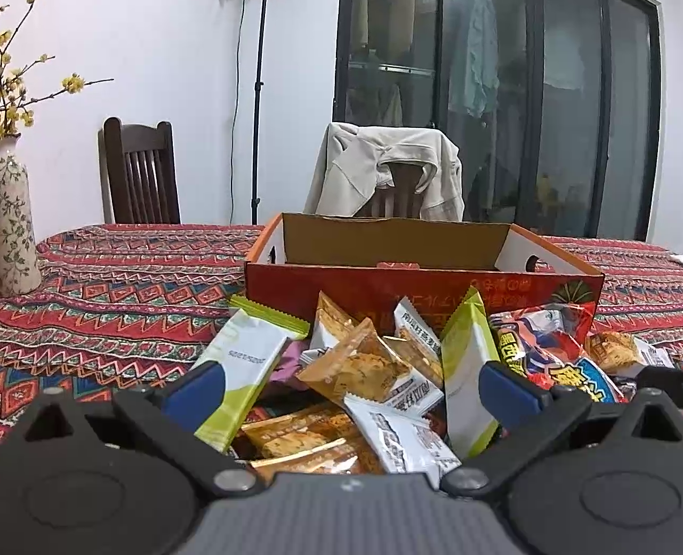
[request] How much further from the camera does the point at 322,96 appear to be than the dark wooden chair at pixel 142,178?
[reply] 88.7 centimeters
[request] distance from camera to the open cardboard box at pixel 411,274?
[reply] 30.8 centimeters
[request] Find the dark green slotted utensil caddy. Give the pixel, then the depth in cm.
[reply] not in view
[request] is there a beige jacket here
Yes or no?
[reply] yes
